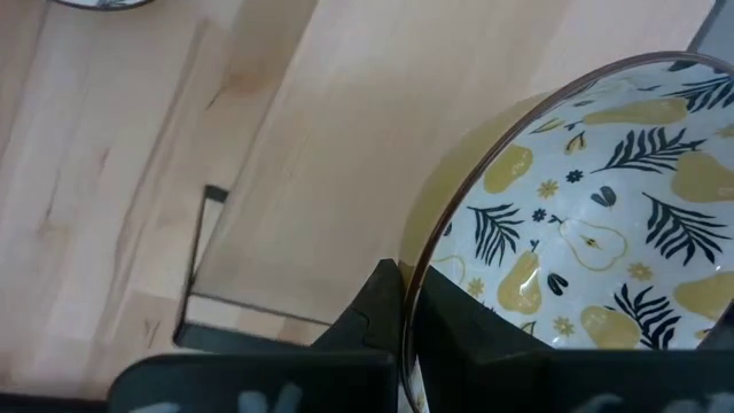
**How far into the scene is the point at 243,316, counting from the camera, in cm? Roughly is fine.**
16cm.

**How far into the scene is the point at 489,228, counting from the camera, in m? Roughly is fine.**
0.13m.

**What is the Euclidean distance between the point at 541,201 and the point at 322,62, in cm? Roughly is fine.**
9cm.

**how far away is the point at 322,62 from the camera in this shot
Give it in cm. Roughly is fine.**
13cm.

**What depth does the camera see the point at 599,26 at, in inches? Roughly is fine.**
7in.

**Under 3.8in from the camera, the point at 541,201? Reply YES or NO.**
NO.

